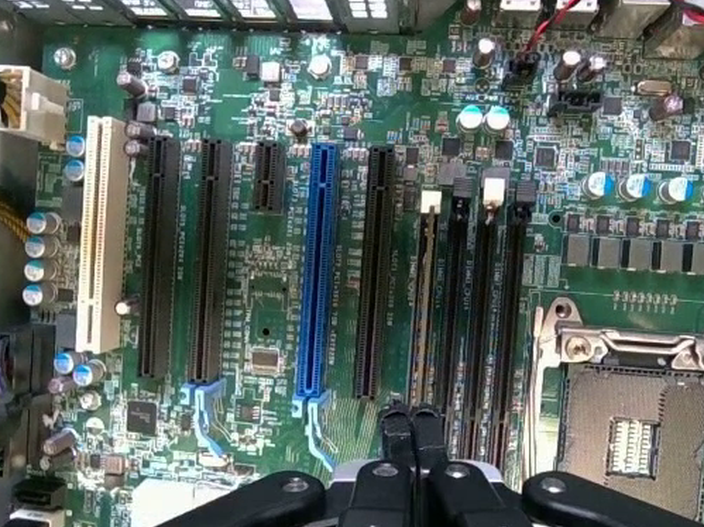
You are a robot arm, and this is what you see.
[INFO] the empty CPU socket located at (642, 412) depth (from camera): 19.1 centimetres.
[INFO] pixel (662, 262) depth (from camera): 18.6 centimetres.
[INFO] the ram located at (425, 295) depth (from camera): 18.5 centimetres.
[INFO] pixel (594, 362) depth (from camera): 19.2 centimetres.
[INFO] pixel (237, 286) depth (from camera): 21.1 centimetres.
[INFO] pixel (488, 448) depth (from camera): 19.6 centimetres.
